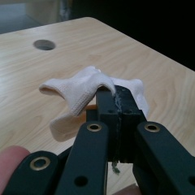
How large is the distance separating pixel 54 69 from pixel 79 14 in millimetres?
592

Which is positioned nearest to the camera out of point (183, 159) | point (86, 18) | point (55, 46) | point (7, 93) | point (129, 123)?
point (183, 159)

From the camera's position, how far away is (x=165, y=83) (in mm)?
390

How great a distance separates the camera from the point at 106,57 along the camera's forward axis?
16.46 inches

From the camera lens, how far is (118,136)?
0.086m

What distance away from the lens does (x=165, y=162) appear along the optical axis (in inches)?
2.19

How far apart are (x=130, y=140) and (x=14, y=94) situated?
0.236 m

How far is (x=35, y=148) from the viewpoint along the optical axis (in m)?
0.216

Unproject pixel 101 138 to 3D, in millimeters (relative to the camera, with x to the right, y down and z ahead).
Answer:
(1, 16, 67)

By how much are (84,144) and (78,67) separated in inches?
12.27

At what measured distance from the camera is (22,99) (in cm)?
26.7

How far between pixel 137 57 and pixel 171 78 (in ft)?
0.323

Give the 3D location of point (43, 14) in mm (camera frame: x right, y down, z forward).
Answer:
(-591, -902, 1908)

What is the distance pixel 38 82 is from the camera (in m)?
0.303

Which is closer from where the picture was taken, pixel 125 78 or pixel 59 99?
pixel 59 99

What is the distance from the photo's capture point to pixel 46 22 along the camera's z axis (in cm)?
192.8

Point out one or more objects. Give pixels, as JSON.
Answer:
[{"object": "sock", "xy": [82, 89]}]

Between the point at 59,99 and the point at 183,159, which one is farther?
the point at 59,99
